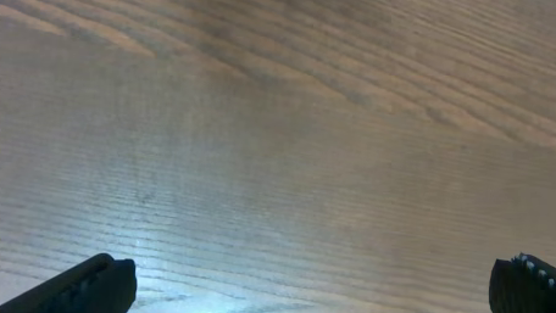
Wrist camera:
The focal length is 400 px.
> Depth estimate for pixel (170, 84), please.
approx. 12.6 inches
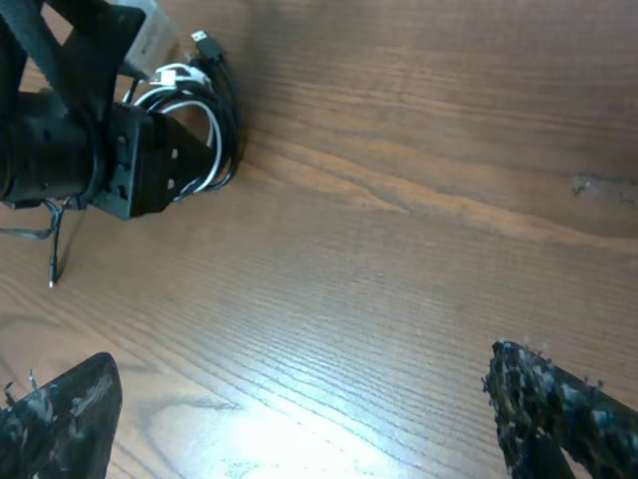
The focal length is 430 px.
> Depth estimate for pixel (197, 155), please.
approx. 12.4 inches
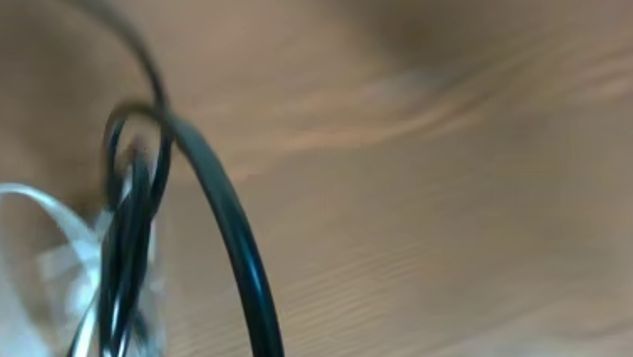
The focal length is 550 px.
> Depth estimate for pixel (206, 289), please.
approx. 12.8 inches
